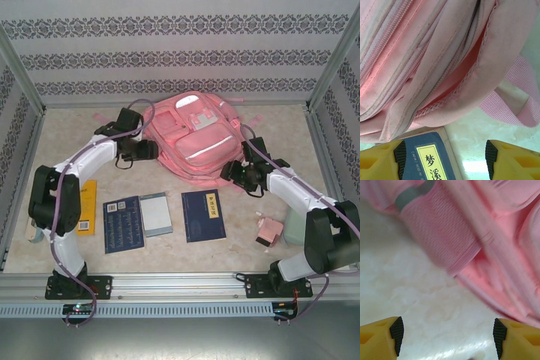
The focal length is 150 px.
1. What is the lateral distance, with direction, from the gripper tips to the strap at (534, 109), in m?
Looks like 0.082 m right.
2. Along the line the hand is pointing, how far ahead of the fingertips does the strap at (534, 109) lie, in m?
Approximately 0.045 m.
